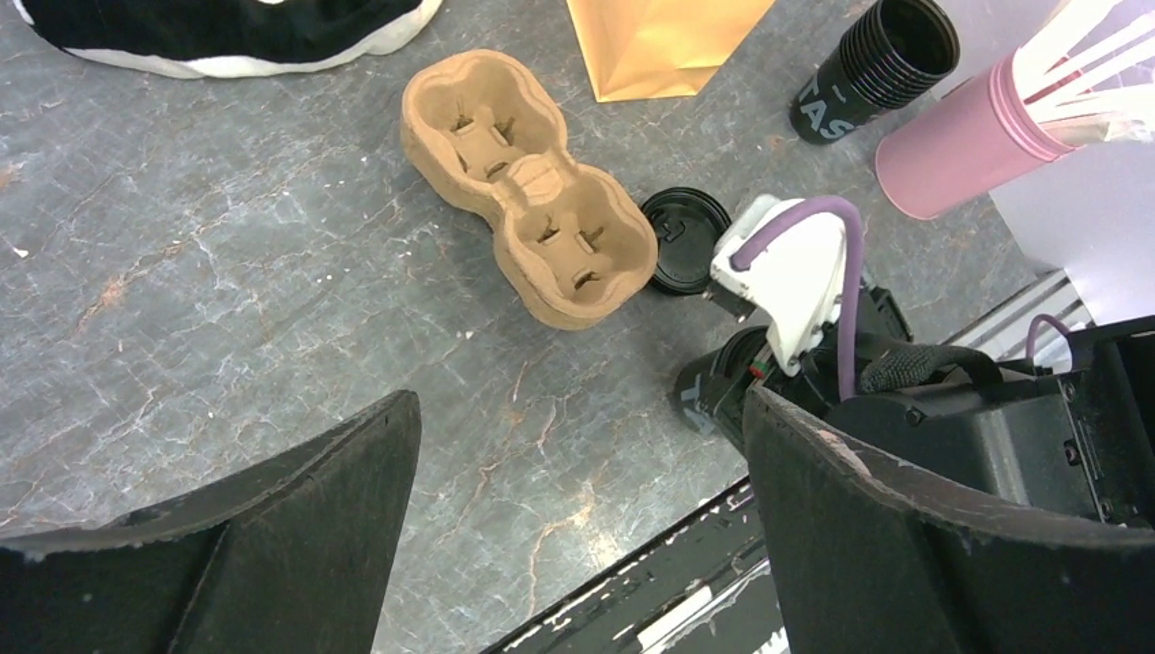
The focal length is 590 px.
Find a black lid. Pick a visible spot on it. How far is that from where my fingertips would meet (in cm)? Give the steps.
Where the fingertips would meet: at (579, 402), depth ≈ 14.9 cm
Black lid: at (687, 217), depth ≈ 51.4 cm
Forward = object depth − fingertip depth = 51.4 − 14.9 = 36.5 cm
Right of the fingertips ≈ 8.9 cm
Down from the fingertips ≈ -11.6 cm
Distance = √(forward² + right² + down²) = √(36.5² + 8.9² + (-11.6)²) = 39.3 cm
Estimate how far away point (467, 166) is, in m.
0.450
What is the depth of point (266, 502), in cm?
8.1
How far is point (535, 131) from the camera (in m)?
0.450
